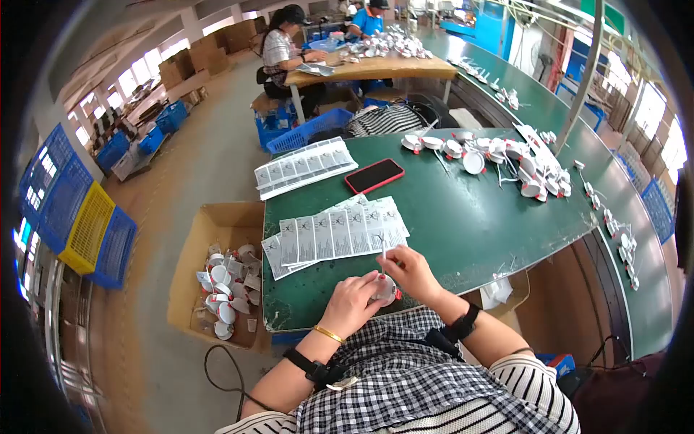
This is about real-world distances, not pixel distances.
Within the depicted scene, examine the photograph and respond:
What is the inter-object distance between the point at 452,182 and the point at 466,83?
118.9 cm

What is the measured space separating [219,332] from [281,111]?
1719 mm

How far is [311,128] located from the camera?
1568 millimetres

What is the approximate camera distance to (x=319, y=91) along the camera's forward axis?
1.669m

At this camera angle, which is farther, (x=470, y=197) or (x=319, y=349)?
(x=470, y=197)

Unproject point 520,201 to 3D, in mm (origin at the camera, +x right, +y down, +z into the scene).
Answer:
(528, -52, 561)

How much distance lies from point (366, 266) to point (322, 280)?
0.101 m

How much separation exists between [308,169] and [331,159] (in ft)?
0.258

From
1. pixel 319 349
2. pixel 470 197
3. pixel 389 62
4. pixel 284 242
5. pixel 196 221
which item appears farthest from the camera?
pixel 389 62

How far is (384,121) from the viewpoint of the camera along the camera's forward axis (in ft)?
2.975

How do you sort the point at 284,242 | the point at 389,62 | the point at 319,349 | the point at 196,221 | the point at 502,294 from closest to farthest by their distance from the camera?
the point at 319,349 < the point at 284,242 < the point at 196,221 < the point at 502,294 < the point at 389,62

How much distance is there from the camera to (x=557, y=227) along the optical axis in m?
0.488

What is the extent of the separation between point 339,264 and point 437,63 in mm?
1538

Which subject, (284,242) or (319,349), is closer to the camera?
(319,349)

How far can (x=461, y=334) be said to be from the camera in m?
0.306

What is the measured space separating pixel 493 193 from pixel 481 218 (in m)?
0.120

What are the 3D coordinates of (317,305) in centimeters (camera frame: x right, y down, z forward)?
(-7.9, 18.4, 43.7)

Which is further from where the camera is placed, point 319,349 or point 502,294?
point 502,294

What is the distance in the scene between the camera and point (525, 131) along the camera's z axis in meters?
0.766

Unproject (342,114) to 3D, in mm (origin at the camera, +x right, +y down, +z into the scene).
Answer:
(-102, -831, 1655)

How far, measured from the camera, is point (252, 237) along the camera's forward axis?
798 mm

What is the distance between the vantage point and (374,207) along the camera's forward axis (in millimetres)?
561

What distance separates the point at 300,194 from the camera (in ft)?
2.039
